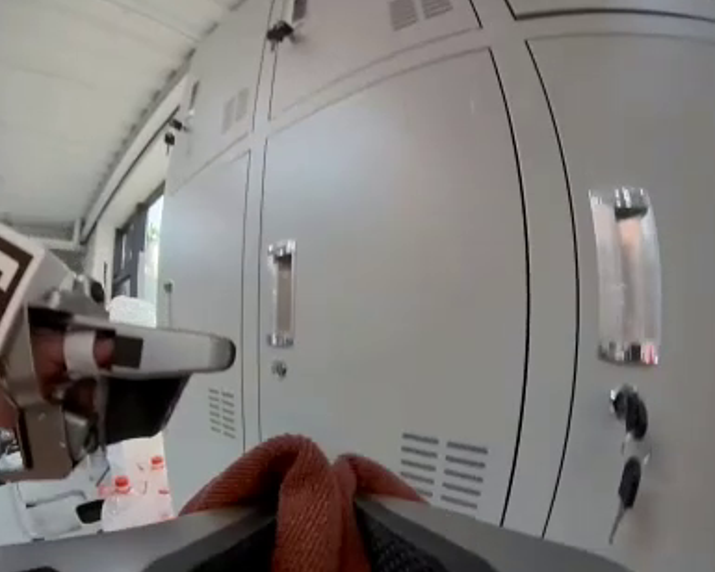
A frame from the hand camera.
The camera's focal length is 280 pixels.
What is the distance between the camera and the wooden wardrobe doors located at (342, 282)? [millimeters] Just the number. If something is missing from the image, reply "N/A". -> N/A
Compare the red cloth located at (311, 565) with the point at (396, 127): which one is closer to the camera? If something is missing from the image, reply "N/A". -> red cloth located at (311, 565)
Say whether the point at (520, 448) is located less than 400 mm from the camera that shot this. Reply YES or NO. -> YES
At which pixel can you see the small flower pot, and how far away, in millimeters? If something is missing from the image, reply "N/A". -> N/A
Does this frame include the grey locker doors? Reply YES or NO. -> YES
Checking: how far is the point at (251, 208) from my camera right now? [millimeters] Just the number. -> 339
